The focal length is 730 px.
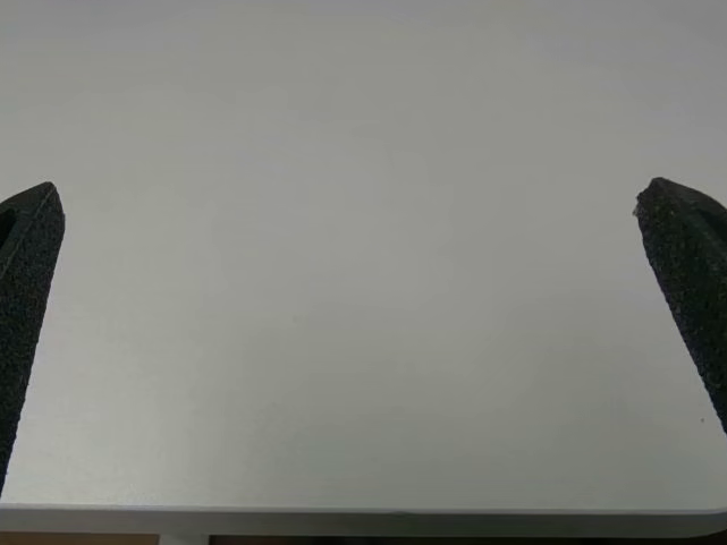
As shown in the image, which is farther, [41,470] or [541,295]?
[541,295]

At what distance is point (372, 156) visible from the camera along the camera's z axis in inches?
12.76

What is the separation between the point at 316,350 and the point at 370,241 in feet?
0.183

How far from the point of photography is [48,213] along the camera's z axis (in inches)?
4.37

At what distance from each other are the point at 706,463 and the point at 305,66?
0.250 meters

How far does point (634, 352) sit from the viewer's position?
0.861 ft

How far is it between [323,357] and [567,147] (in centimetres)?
15.8

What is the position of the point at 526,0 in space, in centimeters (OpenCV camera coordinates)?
(9.4, -15.9, 42.5)

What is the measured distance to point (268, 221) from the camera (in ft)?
0.968

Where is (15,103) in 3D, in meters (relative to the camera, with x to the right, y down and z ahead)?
(-0.170, -0.082, 0.338)

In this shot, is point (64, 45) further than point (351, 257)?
Yes

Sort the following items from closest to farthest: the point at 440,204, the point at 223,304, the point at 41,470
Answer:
1. the point at 41,470
2. the point at 223,304
3. the point at 440,204

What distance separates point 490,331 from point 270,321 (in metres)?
0.078

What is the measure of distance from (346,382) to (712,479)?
0.114 meters

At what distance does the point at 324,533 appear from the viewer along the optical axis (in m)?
0.226

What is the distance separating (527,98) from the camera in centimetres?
36.0

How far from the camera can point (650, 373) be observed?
257mm

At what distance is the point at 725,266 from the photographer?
0.103 metres

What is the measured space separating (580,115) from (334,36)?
0.135 metres

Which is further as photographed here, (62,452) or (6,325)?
(62,452)

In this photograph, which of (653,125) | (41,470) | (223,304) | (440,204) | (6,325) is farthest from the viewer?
(653,125)

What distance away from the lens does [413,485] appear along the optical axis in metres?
0.225

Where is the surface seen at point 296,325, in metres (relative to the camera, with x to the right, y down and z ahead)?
(-0.024, 0.019, 0.261)
